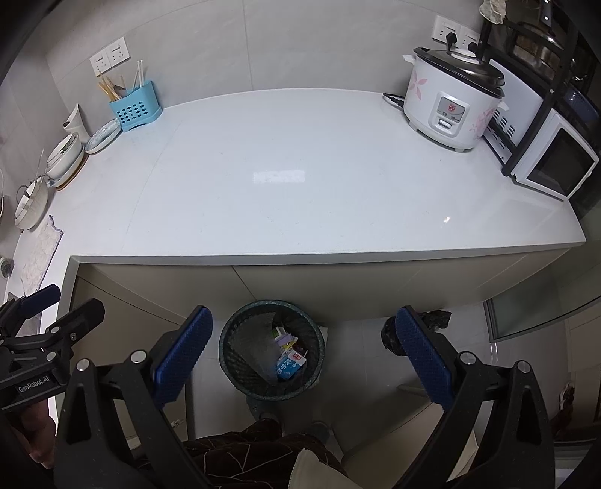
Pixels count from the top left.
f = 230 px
How far back from the lens is pixel (320, 141), in centimeters? Digits only.
45.0
Of the two, pixel (405, 428) and pixel (206, 397), which one is farther back?
pixel (206, 397)
Check: pixel (428, 350) nearer than 3.2 cm to camera? (yes/no)
no
